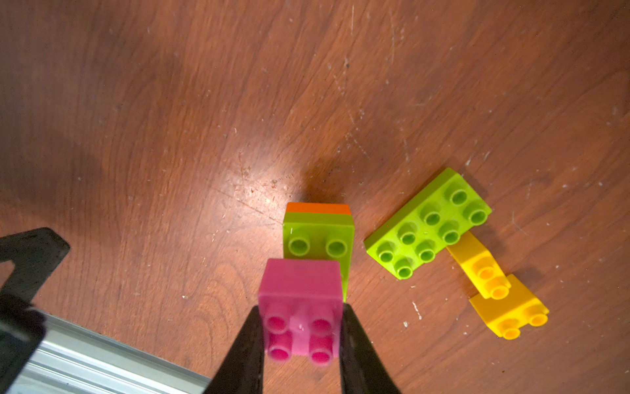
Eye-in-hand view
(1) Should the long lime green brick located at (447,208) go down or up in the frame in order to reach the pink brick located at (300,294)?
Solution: down
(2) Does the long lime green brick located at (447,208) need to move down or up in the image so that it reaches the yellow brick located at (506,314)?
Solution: down
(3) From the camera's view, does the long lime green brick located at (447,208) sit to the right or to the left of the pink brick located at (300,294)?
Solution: right
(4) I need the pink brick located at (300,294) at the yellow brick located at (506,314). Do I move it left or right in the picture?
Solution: right
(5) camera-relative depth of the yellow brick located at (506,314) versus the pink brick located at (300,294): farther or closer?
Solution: farther
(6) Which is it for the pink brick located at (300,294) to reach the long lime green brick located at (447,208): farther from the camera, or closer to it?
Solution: farther
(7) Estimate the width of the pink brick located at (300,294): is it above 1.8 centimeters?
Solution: yep
